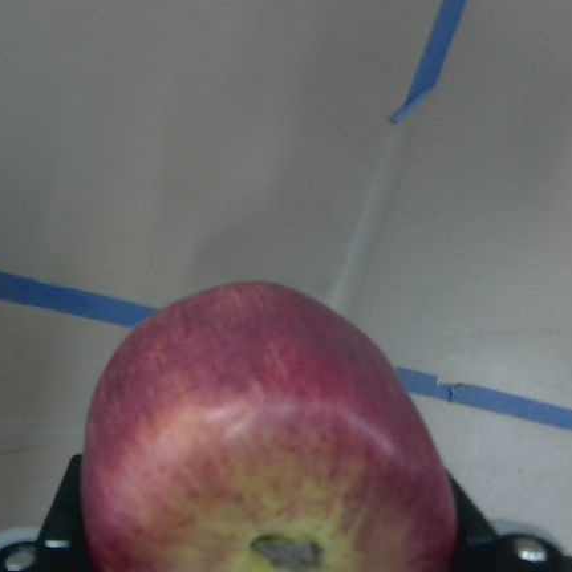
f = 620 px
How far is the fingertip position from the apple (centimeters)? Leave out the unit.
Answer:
5.1
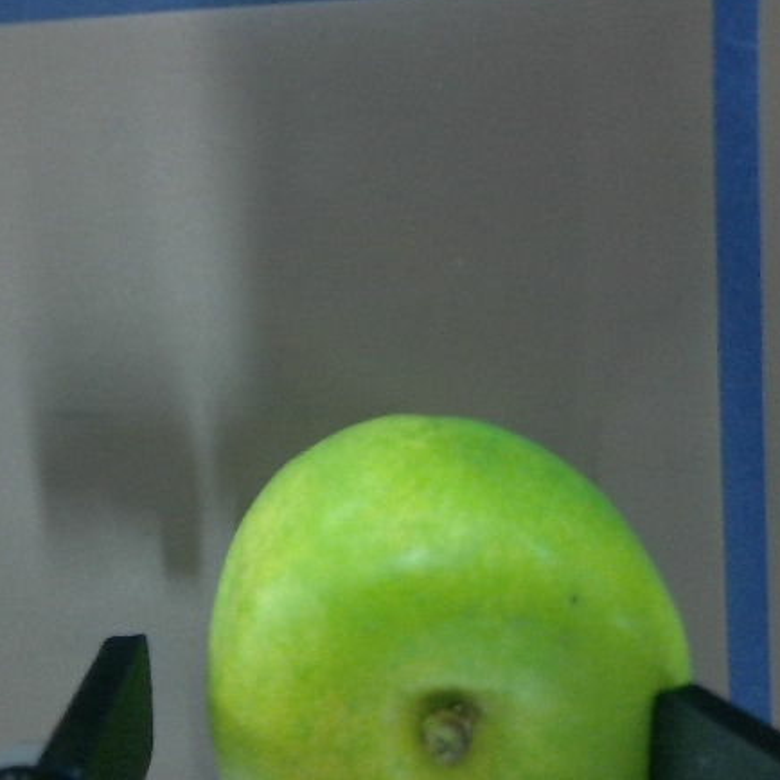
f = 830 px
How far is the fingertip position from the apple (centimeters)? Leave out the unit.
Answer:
3.9
